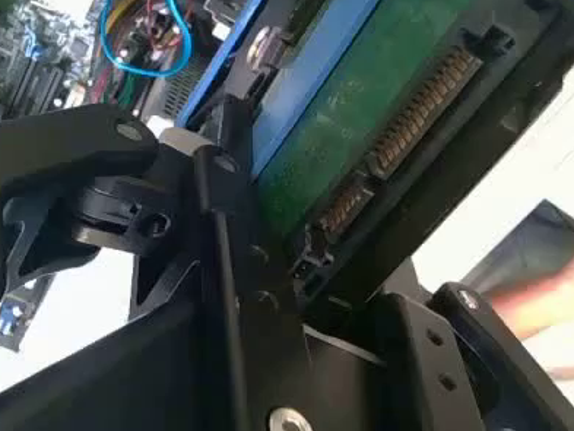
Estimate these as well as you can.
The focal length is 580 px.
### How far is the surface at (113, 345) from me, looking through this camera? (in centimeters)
7.4 centimeters

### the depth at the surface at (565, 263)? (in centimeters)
75.6 centimeters

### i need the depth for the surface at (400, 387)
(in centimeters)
9.3 centimeters

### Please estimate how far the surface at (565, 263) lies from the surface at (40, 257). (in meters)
0.765 meters

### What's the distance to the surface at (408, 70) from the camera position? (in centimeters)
9.9 centimeters

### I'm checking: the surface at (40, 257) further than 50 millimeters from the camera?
Yes

